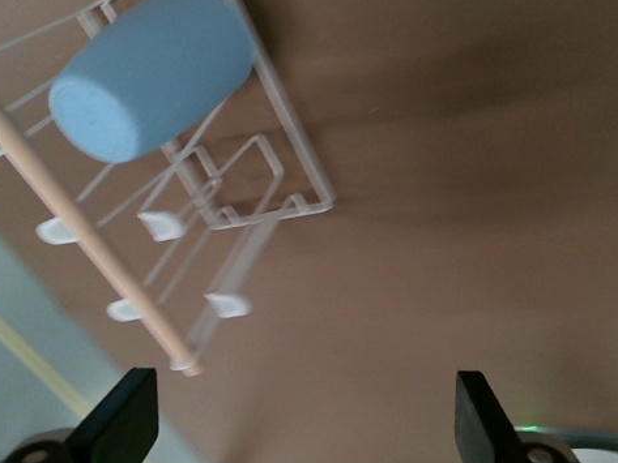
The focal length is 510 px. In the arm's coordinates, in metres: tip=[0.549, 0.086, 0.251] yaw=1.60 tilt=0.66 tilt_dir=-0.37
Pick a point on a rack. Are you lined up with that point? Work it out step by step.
Rack: at (190, 166)
Spot straight below the gripper: (427, 55)
Gap right in the image ≈ -0.209 m
Gap up in the image ≈ -0.130 m
Image right, in the arm's axes = (cos(yaw), sin(yaw)) = (cos(1.60), sin(1.60)) = (-0.029, 1.000)
Image up, in the arm's axes = (-sin(yaw), cos(yaw)) = (-1.000, -0.029)
Move = gap right * image right + gap up * image up = -0.209 * (-0.029, 1.000) + (-0.130) * (-1.000, -0.029) = (0.136, -0.205) m
Target = tip + move = (0.549, 0.086) + (0.136, -0.205) = (0.685, -0.119) m
Distance to move = sqrt(0.136^2 + (-0.205)^2) = 0.246 m
Lined up (within 0.02 m)? 0.246 >= 0.02, so no
